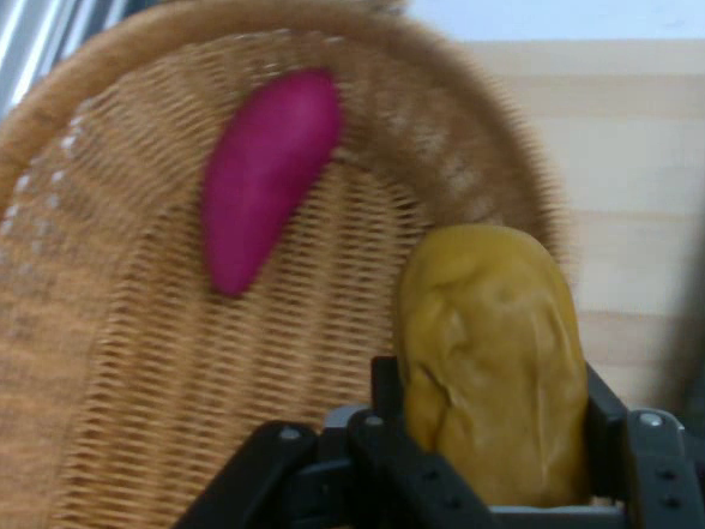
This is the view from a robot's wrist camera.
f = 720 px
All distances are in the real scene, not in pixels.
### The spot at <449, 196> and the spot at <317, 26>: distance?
4 inches

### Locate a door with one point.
I can't find the door in this picture.

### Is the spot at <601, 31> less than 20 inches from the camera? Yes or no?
Yes

